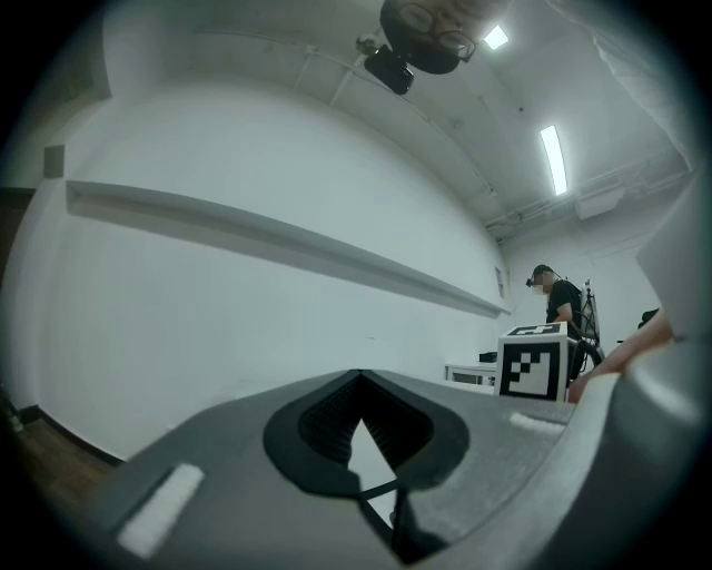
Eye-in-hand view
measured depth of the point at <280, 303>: 76.9 centimeters
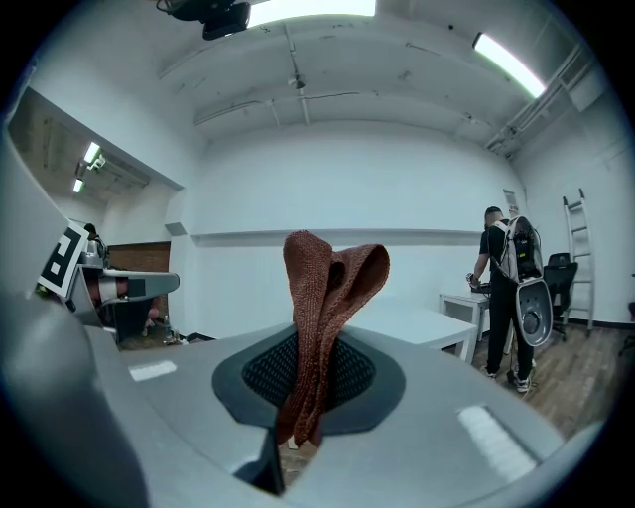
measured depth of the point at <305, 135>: 165.2 centimeters
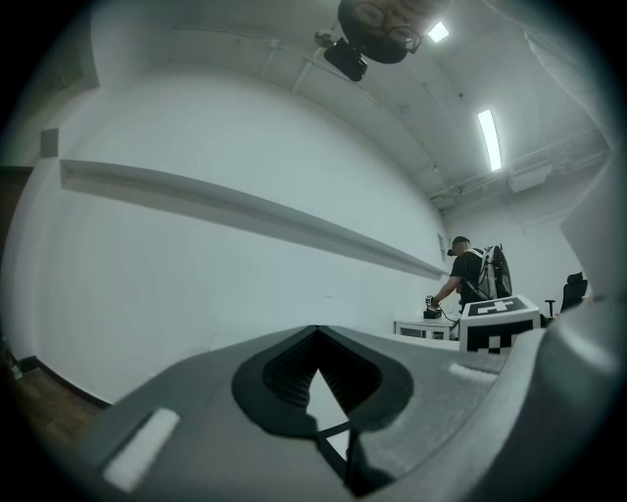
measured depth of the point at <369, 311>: 118.4 centimeters
